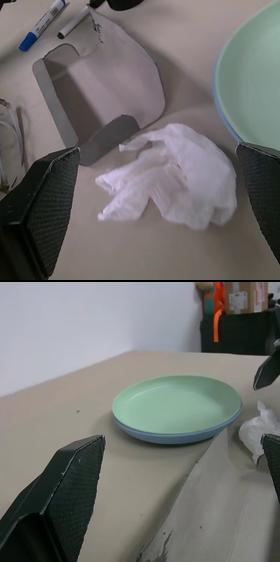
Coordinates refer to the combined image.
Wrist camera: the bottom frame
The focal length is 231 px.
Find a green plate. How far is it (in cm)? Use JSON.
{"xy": [175, 402], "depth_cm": 37.7}
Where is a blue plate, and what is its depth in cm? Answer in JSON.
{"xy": [169, 436], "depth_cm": 26.3}
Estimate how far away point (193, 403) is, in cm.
36.8
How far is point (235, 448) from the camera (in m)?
0.251
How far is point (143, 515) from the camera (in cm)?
19.1
